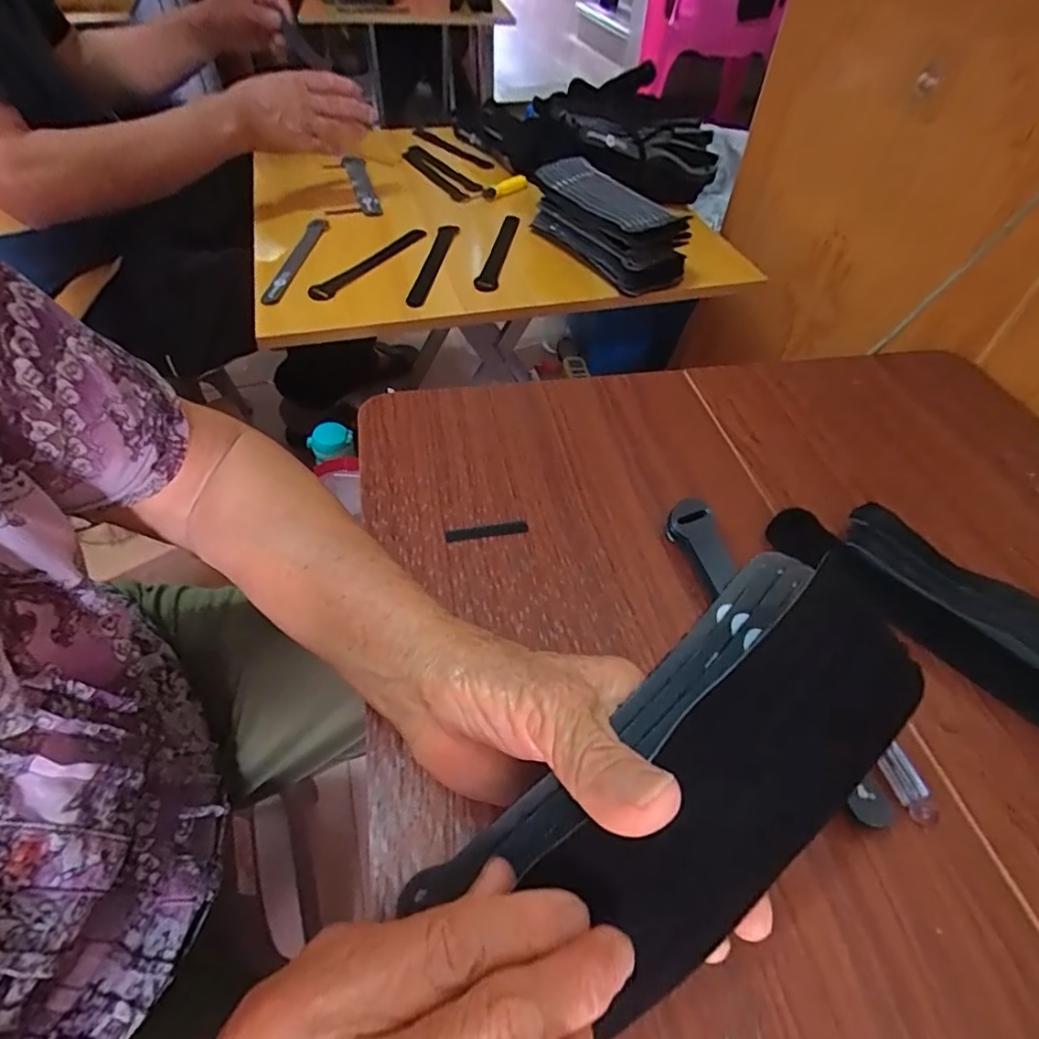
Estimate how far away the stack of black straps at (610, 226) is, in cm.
69.0
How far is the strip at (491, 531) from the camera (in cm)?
38.1
